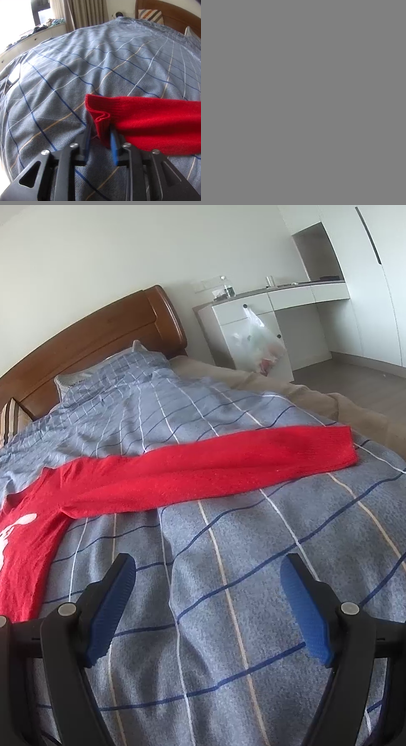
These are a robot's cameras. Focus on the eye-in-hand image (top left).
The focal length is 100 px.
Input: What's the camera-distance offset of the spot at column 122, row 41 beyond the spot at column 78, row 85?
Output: about 0.115 meters
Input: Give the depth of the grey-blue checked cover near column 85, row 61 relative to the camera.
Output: about 0.194 meters
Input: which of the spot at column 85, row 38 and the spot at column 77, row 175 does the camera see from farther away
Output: the spot at column 85, row 38
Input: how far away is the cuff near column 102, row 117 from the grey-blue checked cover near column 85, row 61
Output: about 0.144 meters
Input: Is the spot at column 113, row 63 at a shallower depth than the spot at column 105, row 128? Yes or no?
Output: no
